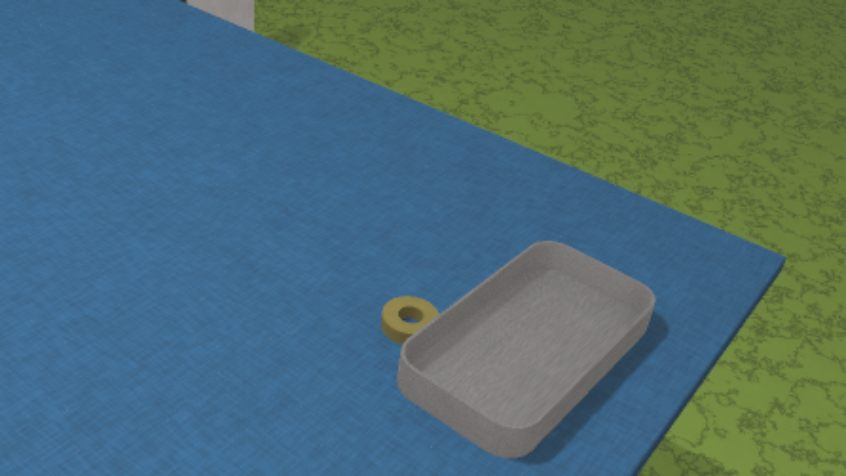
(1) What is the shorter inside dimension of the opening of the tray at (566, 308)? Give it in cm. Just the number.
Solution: 17.0
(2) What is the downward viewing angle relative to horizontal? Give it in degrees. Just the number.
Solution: 35
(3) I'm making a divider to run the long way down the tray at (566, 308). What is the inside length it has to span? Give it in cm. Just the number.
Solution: 33.0
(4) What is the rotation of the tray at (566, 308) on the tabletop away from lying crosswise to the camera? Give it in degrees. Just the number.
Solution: 52
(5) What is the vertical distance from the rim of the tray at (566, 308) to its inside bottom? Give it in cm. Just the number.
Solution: 4.1
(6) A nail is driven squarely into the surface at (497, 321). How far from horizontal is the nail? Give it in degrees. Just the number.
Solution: 90
